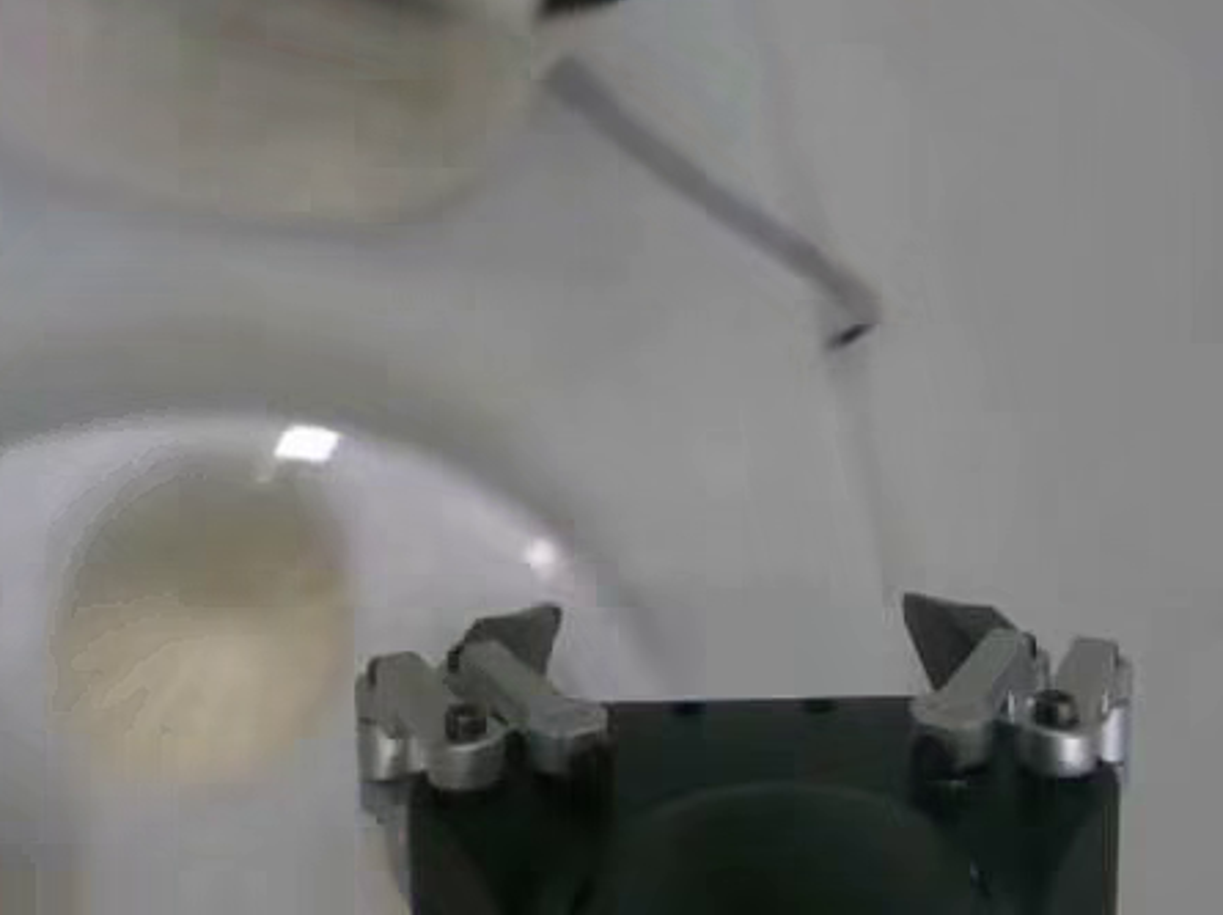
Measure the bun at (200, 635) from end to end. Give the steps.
Actual size ≈ 10.1 cm
Edges: (200, 457), (200, 784)
Apparent size = 784 − 457 = 327 px
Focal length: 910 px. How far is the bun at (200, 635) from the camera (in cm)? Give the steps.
Depth = focal length × actual size ÷ apparent size = 910 × 10.1 ÷ 327 = 28.1 cm
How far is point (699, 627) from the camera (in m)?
0.424
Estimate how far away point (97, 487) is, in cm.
27.0
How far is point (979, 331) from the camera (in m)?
0.533
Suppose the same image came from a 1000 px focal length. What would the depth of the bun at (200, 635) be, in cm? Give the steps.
Depth = focal length × actual size ÷ apparent size = 1000 × 10.1 ÷ 327 = 30.9 cm
